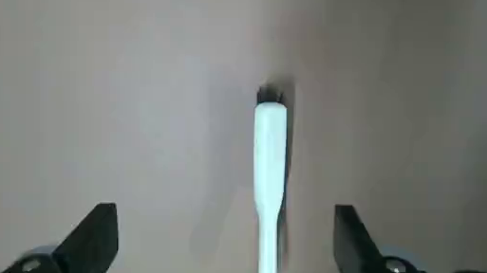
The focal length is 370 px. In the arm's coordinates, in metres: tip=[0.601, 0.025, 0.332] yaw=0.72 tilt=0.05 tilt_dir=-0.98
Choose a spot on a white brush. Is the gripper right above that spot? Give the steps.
White brush: pixel (270, 112)
Spot straight below the gripper: (247, 85)
Gap right in the image ~ 0.027 m
Gap up in the image ~ -0.025 m
Image right, in the arm's axes = (cos(yaw), sin(yaw)) = (cos(0.72), sin(0.72)) = (0.752, 0.659)
Image up, in the arm's axes = (-sin(yaw), cos(yaw)) = (-0.659, 0.752)
Move = gap right * image right + gap up * image up = 0.027 * (0.752, 0.659) + (-0.025) * (-0.659, 0.752) = (0.037, -0.001) m
Goal = tip + move = (0.601, 0.025) + (0.037, -0.001) = (0.638, 0.024) m
Distance to move = sqrt(0.037**2 + (-0.001)**2) = 0.037 m
Lined up (within 0.02 m)? 0.037 >= 0.02, so no
